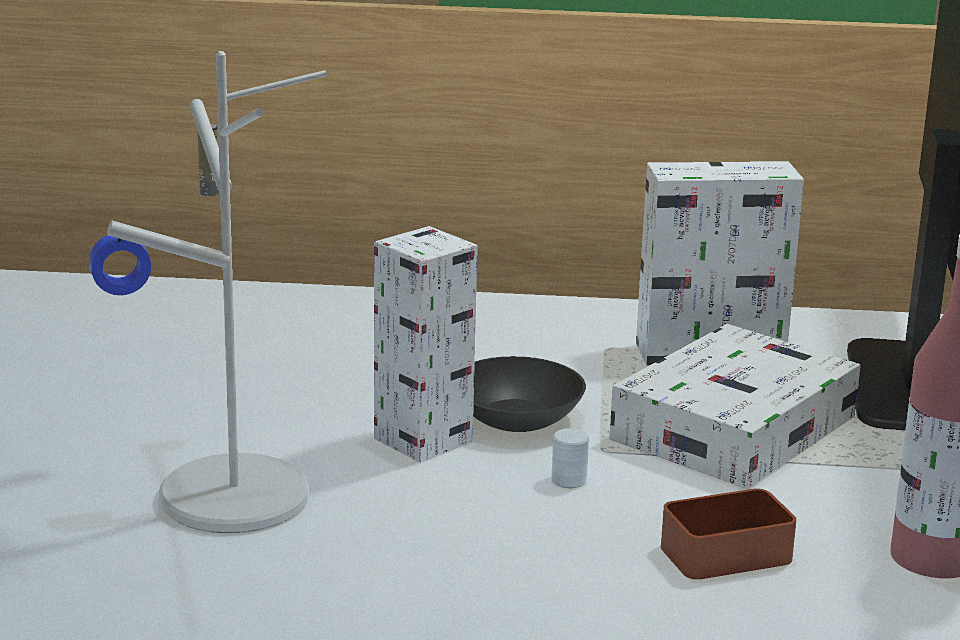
**Question:** Tell me the distance between the camera and the box seen at (424, 342). Answer in a sentence.
**Answer:** It's roughly 1.70 meters from the lens.

**Question:** Need depth of the tray seen at (728, 546) from the camera. Tell me briefly.
**Answer:** Roughly 1.55 meters from the viewpoint.

**Question:** Need the farther of pixel (573, 452) and pixel (920, 10) from the camera. Answer in a sentence.
**Answer:** I think pixel (920, 10).

**Question:** Is the cylinder seen at (570, 458) less than 3.4 meters out from the lens?
**Answer:** yes

**Question:** is pixel (232, 371) nearer to camera compared to pixel (758, 195)
**Answer:** yes

**Question:** Depth estimate for pixel (383, 422), please. Tell me briefly.
**Answer:** 1.77 meters from the camera.

**Question:** How far does pixel (639, 482) lie from the point of view of this shot? Tell me briefly.
**Answer:** 1.72 meters from the camera.

